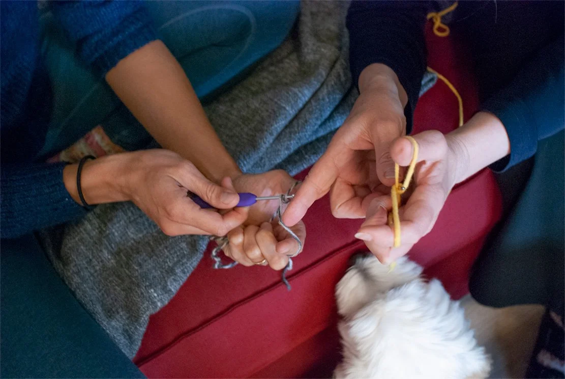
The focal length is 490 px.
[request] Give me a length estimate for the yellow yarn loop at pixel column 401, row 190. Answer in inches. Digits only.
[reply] 3.5
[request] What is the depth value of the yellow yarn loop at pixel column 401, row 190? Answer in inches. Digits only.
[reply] 15.9
